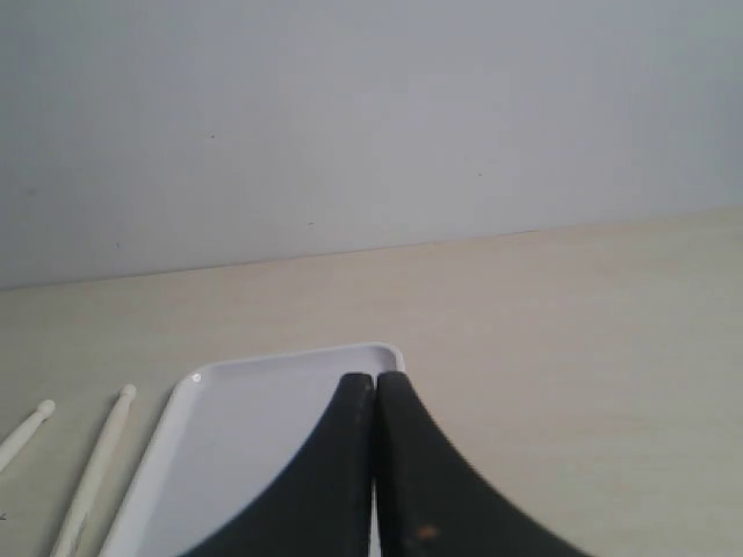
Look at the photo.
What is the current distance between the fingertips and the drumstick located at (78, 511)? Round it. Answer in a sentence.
Distance is 35 centimetres.
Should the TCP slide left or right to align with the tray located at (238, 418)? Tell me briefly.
Left.
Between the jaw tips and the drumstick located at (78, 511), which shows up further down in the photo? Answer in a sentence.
In the photo, the drumstick located at (78, 511) appears further down.
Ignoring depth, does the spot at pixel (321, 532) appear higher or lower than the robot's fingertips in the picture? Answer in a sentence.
The spot at pixel (321, 532) is lower in the picture.
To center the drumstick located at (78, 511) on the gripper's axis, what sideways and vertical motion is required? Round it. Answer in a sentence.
The gripper should go 19 centimetres left and 22 centimetres down.
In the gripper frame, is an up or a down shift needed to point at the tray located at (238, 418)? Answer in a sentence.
For pointing at the tray located at (238, 418), the required vertical shift in the gripper's own frame is down.
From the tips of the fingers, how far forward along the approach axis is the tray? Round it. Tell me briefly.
27 centimetres forward.
